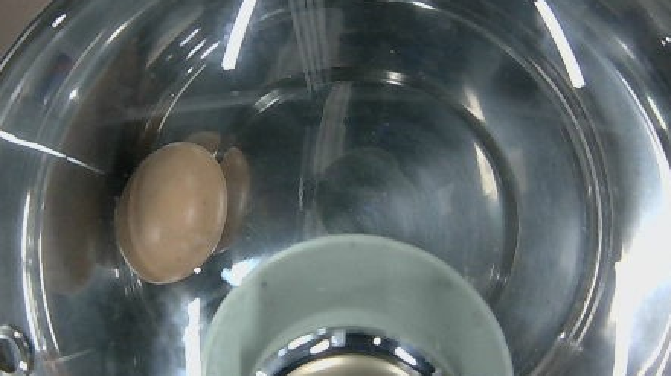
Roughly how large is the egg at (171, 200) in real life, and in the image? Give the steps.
Actual span ≈ 5.3 cm
Endpoints: (171, 143), (171, 280)
Span in the image = 280 - 143 = 137 px
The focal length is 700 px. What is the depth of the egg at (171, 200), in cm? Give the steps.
Distance = focal length · actual span / span in the image = 700 · 5.3 / 137 = 27.1 cm
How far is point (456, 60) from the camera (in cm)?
26.8
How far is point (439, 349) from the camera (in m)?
0.16
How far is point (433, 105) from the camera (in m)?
0.28
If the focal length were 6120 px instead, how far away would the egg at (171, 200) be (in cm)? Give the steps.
Distance = focal length · actual span / span in the image = 6120 · 5.3 / 137 = 236.8 cm
